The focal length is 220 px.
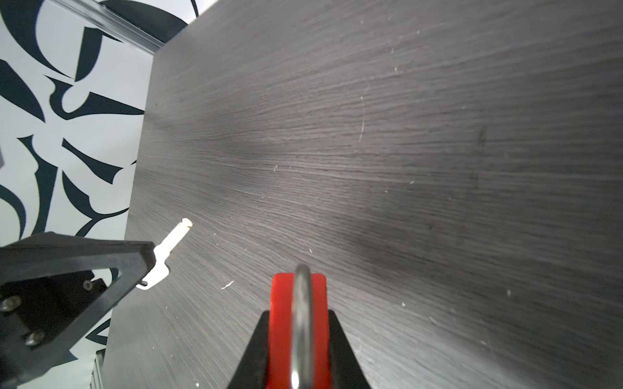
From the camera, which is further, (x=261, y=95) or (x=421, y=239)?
(x=261, y=95)

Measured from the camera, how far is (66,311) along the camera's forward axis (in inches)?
5.28

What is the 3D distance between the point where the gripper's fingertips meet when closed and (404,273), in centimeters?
6.5

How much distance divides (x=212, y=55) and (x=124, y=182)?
424 mm

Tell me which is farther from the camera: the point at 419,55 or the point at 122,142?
the point at 122,142

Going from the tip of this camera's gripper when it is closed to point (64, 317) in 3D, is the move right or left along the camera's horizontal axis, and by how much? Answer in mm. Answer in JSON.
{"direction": "left", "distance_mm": 139}

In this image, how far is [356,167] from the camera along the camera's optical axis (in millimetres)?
145

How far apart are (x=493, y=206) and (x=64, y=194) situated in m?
0.71

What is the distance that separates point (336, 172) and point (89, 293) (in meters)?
0.18

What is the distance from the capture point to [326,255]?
0.15 metres

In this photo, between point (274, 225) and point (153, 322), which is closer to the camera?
point (274, 225)

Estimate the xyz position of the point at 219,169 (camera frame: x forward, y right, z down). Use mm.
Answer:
(260, -93, -31)

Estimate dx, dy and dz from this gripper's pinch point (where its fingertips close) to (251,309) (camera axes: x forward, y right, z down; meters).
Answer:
(0.101, -0.040, 0.044)

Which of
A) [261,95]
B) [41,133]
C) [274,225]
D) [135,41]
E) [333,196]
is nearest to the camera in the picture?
[333,196]

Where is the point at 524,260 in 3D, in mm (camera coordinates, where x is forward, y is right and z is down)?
(91, 95, 25)

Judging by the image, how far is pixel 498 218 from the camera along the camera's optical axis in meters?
0.10

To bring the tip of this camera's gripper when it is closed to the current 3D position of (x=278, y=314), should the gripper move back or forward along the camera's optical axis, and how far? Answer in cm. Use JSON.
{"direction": "back", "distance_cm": 1.9}

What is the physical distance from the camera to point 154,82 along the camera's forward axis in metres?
0.48

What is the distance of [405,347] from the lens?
11.5cm

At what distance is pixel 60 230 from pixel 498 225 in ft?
2.38

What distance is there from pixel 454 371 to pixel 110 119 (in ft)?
2.31

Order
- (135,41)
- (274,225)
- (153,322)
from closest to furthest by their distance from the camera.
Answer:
(274,225), (153,322), (135,41)

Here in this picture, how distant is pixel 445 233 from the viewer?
109 millimetres

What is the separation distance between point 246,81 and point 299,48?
77 millimetres

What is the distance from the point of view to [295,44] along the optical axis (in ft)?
0.65

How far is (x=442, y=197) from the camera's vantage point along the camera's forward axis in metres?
0.11

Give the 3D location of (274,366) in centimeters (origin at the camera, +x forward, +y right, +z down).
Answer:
(6.6, -0.7, 4.8)
